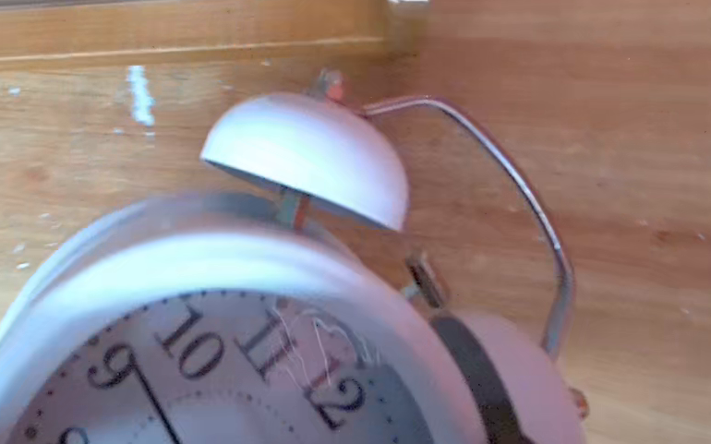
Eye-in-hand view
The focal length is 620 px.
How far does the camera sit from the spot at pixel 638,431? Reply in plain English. The z-distance from the camera to the spot at pixel 638,431 is 222 mm.
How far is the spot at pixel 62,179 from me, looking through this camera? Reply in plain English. The camera sees the spot at pixel 62,179 at a depth of 216 mm.
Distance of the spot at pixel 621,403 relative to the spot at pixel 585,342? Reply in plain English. The spot at pixel 621,403 lies at a distance from the spot at pixel 585,342 of about 18 mm.
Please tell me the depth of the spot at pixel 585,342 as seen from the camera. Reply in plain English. The distance between the lens and the spot at pixel 585,342 is 223 mm.
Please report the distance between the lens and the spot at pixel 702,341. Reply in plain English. The camera is separated from the spot at pixel 702,341 by 225 mm.
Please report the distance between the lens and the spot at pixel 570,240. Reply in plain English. The distance between the lens and the spot at pixel 570,240 is 226 mm.
